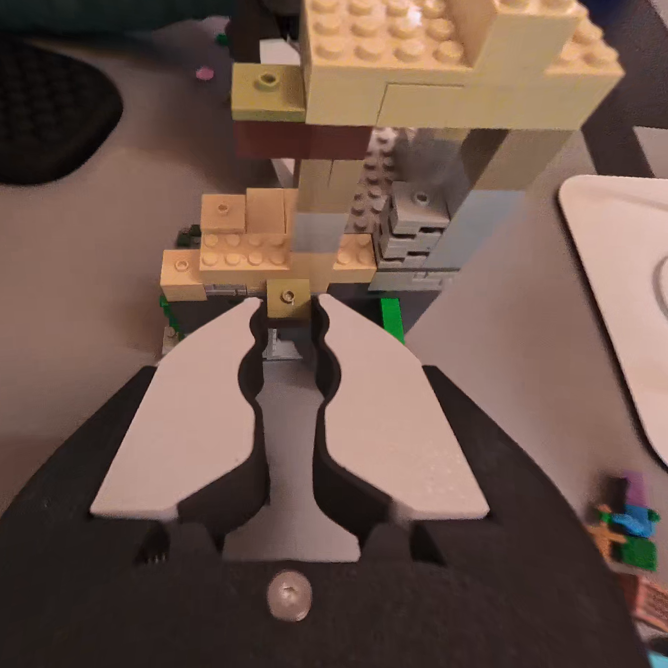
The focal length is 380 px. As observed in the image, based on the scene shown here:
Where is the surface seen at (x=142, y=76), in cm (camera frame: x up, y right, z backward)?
(22.4, -16.7, -30.6)

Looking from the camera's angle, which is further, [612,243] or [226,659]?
[612,243]

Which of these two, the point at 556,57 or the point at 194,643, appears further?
the point at 556,57

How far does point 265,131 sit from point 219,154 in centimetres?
22.8

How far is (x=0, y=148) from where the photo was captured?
23.0 centimetres

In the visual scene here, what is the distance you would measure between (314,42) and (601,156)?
353 millimetres

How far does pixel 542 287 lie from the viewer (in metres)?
0.275

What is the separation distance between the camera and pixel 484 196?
11.4cm

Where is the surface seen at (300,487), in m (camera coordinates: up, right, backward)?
(-0.078, -0.020, -0.197)

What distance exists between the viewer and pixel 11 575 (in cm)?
5.0

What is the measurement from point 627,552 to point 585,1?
0.548 m

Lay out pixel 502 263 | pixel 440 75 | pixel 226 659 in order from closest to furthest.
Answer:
1. pixel 226 659
2. pixel 440 75
3. pixel 502 263

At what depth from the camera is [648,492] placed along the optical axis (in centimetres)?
22.8

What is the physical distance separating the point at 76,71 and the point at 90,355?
0.772 ft

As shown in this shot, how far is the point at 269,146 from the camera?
0.300 ft

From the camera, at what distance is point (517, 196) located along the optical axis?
116 millimetres

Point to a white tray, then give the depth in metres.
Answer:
(647,315), 0.273 metres

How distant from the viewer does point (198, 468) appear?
0.223ft
